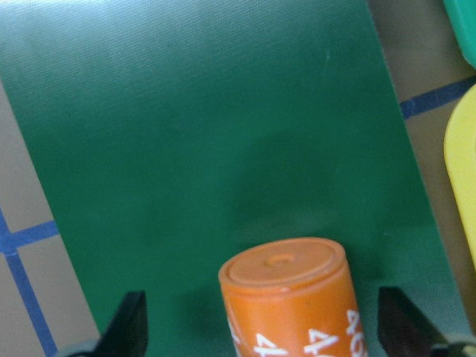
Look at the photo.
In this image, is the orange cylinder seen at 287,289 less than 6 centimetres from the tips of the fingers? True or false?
true

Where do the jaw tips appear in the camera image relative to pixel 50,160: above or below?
below

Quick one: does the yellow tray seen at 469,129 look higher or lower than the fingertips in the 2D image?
higher

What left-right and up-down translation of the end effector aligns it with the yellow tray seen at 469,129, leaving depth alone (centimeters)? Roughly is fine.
right by 10 centimetres, then up by 7 centimetres

